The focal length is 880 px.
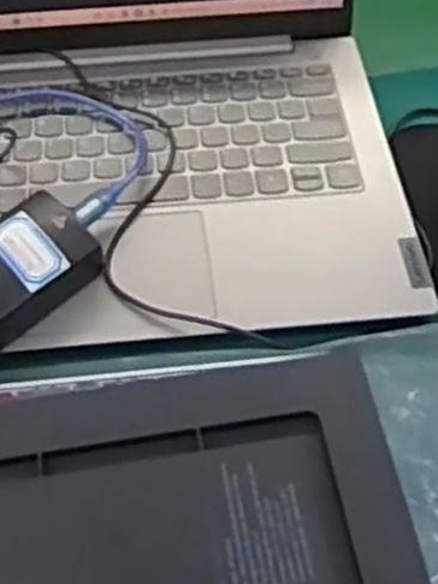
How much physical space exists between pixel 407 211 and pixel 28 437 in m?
0.24

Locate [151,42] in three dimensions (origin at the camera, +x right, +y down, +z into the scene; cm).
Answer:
(-4.6, -16.7, 57.2)

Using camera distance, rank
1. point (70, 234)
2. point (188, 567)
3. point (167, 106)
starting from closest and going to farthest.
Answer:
1. point (188, 567)
2. point (70, 234)
3. point (167, 106)

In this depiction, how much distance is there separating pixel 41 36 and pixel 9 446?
27.7cm

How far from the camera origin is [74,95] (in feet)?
1.79

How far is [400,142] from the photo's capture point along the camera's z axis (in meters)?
0.55

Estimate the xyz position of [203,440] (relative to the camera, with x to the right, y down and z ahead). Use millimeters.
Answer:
(-8, 69, 426)

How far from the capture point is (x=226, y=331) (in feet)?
1.53

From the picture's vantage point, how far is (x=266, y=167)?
52.2cm

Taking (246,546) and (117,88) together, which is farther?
(117,88)

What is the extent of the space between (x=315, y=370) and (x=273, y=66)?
22.0cm

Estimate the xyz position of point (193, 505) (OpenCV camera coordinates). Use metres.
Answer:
(-0.012, 0.096, 0.414)

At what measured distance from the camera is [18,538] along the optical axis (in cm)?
41.3

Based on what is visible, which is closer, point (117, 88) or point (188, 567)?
point (188, 567)

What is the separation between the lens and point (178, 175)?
1.694 feet

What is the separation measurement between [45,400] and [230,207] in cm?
15.2

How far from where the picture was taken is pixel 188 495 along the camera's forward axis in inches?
16.36

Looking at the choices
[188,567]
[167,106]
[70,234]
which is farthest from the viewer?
[167,106]

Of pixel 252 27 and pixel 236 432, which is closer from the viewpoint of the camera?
pixel 236 432

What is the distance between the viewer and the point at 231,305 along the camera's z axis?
0.47 meters

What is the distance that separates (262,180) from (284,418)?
0.15 metres

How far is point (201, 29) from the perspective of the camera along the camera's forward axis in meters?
0.57

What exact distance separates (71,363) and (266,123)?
19.4 cm
